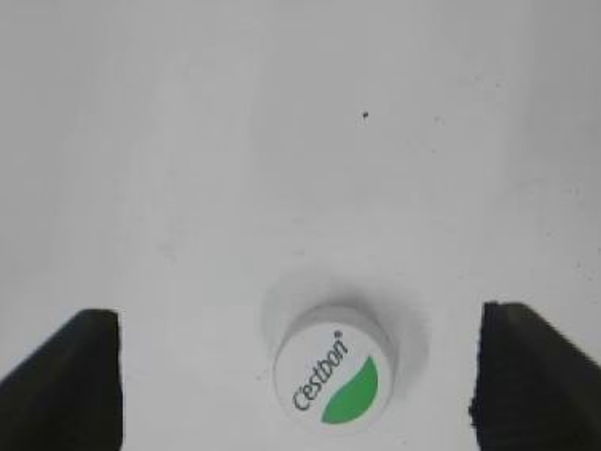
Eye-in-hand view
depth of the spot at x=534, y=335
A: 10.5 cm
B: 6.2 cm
A
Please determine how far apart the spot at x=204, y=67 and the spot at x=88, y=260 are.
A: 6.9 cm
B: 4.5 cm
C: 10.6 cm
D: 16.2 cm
A
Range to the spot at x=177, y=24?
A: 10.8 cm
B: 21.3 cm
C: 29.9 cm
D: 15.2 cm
B
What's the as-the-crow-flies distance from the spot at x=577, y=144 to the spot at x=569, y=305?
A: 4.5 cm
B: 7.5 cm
A
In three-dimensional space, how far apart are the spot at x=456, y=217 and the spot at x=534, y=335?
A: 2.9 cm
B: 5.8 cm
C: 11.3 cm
C
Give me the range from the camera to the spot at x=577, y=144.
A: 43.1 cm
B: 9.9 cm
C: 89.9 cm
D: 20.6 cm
D
